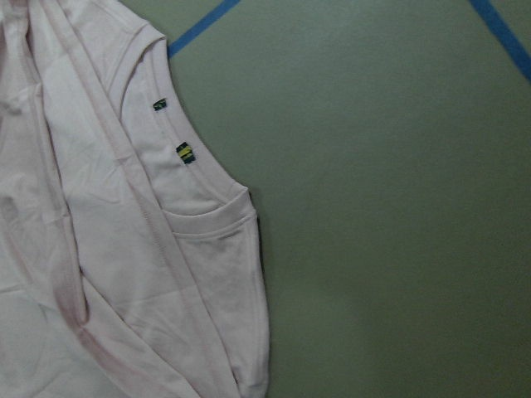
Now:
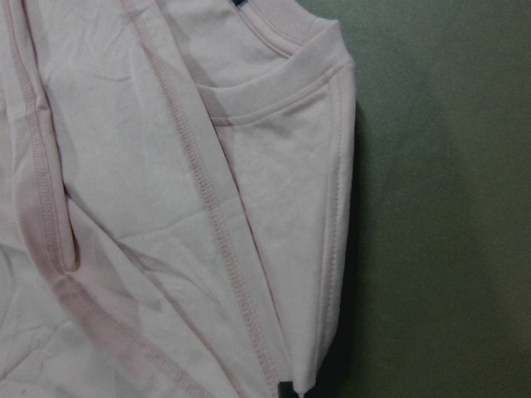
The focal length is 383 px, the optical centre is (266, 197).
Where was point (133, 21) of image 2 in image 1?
[122, 164]
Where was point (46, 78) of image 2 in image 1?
[67, 195]
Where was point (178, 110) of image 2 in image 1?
[152, 226]
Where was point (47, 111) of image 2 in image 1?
[68, 217]
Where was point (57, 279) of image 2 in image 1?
[78, 330]
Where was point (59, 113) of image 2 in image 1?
[76, 219]
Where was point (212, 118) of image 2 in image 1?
[173, 234]
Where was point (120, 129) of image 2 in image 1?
[116, 234]
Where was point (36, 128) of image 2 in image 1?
[61, 229]
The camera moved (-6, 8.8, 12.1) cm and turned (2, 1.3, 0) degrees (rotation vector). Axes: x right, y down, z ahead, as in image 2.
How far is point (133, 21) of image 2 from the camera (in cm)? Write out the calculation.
Same point in image 1: (122, 164)
Lens distortion: small
Without the rotation = (122, 164) rotated by (-2, -1.3, 0) degrees = (112, 177)
Disparity in y = 177 − 21 = 156 px
Pixels from centre = 177 − 197 = -20 px
Depth = (focal length × move down − pixels from centre × move ahead) / disparity = (383 × 8.8 − (-20) × 12.1) / 156 = (3370.4 − (-242)) / 156 = 3612.4 / 156 = 23.2 cm
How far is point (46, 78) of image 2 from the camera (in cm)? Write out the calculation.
Same point in image 1: (67, 195)
Lens distortion: small
Without the rotation = (67, 195) rotated by (-2, -1.3, 0) degrees = (56, 208)
Disparity in y = 208 − 78 = 130 px
Pixels from centre = 208 − 197 = 11 px
Depth = (focal length × move down − pixels from centre × move ahead) / disparity = (383 × 8.8 − 11 × 12.1) / 130 = (3370.4 − 133.1) / 130 = 3237.3 / 130 = 24.9 cm
